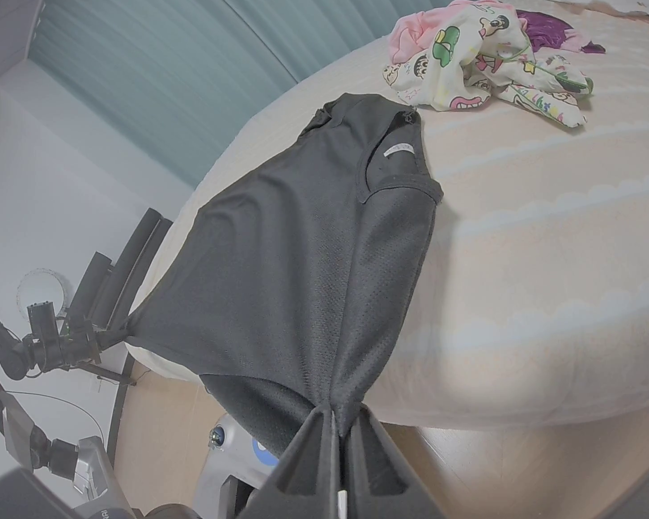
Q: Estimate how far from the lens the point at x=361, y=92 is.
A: 44.2cm
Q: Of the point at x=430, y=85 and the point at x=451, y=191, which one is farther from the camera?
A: the point at x=430, y=85
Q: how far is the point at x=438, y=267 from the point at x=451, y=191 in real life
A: 7.6cm
